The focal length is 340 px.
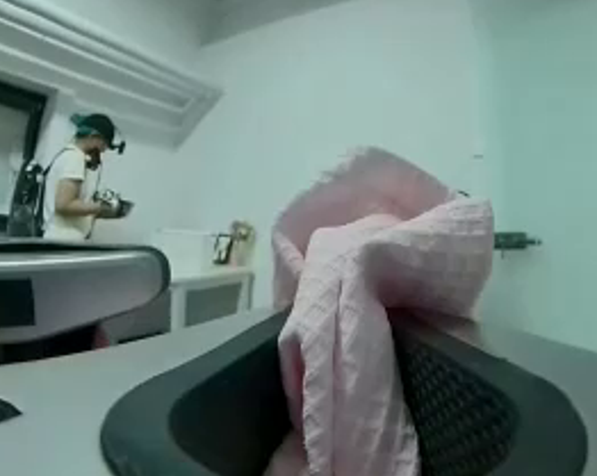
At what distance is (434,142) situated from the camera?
5.328ft

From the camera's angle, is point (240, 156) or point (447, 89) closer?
point (447, 89)

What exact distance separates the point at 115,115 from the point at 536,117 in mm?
2819

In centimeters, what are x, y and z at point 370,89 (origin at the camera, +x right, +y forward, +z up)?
(40.7, 181.4, 83.9)

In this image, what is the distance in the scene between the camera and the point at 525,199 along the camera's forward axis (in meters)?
1.38

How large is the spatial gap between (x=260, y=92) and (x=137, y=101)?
106.3cm

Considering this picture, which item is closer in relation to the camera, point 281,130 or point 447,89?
point 447,89

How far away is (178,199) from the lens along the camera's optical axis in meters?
2.80

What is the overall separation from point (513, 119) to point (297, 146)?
128.9cm

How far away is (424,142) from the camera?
165.1 centimetres

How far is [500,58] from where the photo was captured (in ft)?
4.47

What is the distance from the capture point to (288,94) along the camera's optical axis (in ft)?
7.11

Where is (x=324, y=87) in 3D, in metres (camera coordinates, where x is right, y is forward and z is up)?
(0.152, 2.001, 0.929)

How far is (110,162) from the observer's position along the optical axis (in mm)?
2477

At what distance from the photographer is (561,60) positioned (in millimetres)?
1191

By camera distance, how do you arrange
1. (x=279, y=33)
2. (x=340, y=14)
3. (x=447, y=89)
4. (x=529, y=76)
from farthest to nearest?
1. (x=279, y=33)
2. (x=340, y=14)
3. (x=447, y=89)
4. (x=529, y=76)

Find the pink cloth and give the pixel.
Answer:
(347, 374)

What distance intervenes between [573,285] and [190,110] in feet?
9.56
